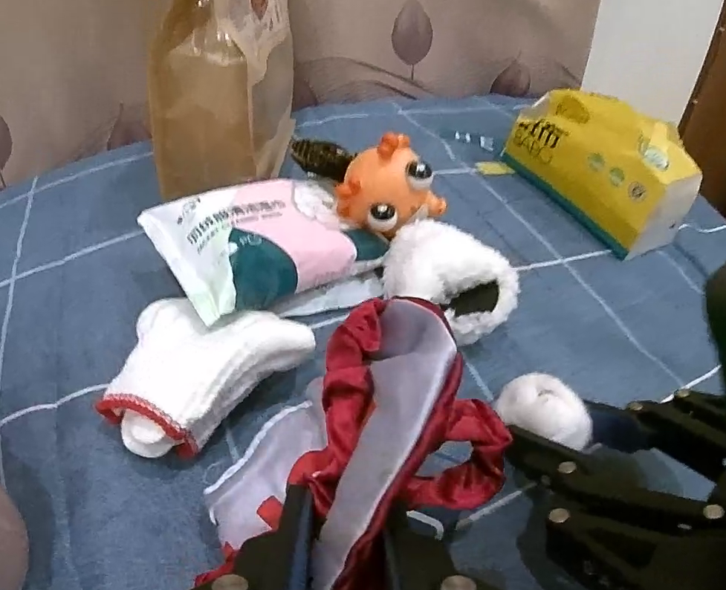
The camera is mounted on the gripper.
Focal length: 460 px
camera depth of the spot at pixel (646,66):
61.4 centimeters.
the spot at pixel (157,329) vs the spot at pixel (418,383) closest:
The spot at pixel (418,383).
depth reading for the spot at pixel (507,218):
33.6 centimeters.
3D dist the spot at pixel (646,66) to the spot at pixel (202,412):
85.1 centimeters.
